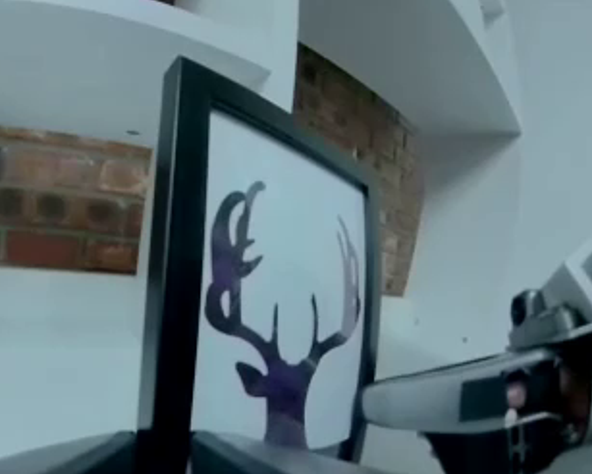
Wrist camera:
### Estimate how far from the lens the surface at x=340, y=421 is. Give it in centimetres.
14.9

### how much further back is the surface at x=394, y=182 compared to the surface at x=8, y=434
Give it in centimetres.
78.9

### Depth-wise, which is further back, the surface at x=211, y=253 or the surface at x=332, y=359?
surface at x=332, y=359

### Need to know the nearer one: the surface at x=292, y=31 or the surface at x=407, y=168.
surface at x=292, y=31

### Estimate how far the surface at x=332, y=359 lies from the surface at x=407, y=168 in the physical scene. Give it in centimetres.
87.7

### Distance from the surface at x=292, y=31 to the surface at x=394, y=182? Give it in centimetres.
75.9

